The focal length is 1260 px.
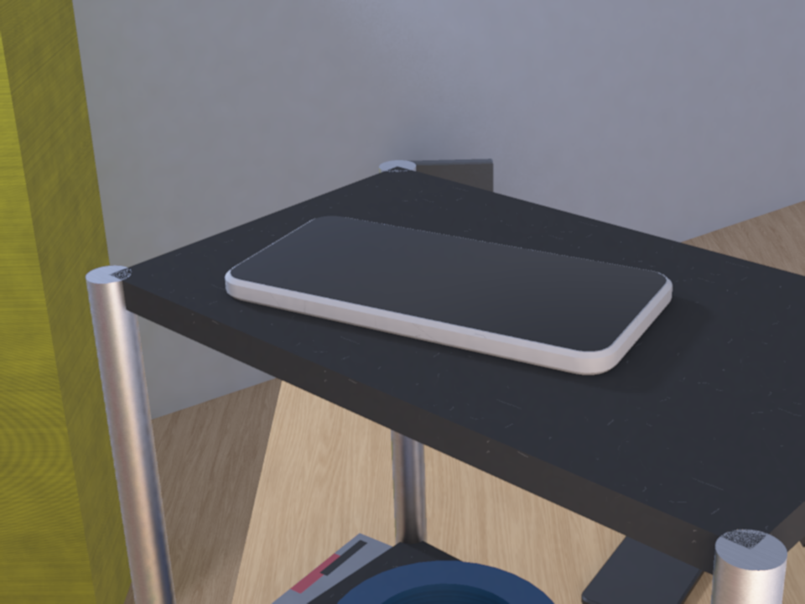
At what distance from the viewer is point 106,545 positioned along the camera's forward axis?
2348 millimetres

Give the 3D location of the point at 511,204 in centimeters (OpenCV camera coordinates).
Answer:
(4.7, -4.2, 54.7)

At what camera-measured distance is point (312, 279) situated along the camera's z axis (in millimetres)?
459

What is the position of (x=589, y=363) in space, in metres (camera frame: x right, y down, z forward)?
(0.059, 0.020, 0.400)

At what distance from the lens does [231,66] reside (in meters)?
2.926

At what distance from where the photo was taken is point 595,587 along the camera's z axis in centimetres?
98.2

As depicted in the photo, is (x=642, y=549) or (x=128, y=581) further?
(x=128, y=581)

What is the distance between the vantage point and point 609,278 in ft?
1.482

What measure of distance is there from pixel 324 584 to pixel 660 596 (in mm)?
258

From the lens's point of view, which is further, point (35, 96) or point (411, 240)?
point (35, 96)

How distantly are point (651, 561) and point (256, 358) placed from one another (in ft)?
2.132

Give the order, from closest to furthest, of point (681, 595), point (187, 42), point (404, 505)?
point (404, 505)
point (681, 595)
point (187, 42)

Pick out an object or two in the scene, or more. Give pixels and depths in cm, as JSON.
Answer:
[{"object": "phone", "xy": [457, 292], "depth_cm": 44.5}]

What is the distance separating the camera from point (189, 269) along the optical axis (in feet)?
1.617

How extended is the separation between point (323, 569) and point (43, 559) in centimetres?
138.5

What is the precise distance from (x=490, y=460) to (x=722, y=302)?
12.5cm

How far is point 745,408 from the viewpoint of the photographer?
38.1 centimetres

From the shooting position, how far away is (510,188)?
3.548 m
